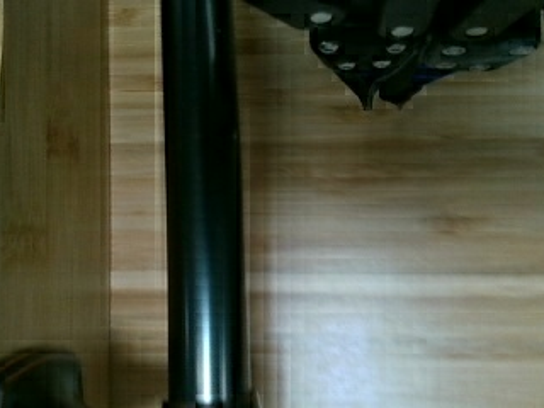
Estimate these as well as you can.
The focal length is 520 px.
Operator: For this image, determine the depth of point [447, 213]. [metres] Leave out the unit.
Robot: 0.197
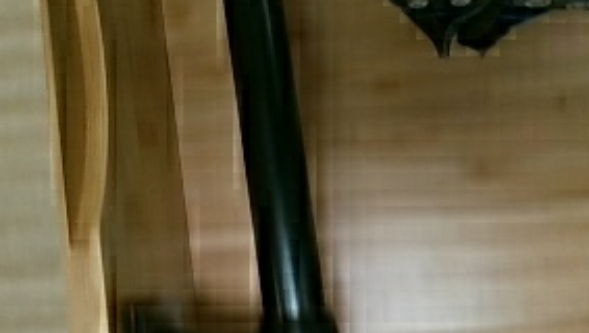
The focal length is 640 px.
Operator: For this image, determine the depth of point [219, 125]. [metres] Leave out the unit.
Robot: 0.293
